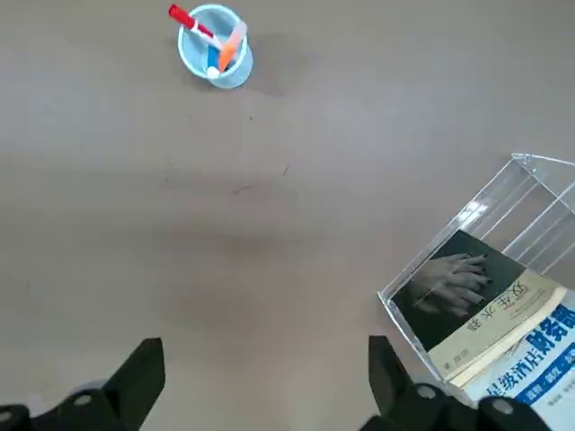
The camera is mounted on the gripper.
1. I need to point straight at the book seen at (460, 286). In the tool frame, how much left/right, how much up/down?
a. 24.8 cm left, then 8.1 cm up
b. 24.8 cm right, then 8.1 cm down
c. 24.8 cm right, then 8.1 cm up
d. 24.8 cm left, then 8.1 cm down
b
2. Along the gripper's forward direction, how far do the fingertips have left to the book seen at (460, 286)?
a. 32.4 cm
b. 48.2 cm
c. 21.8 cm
a
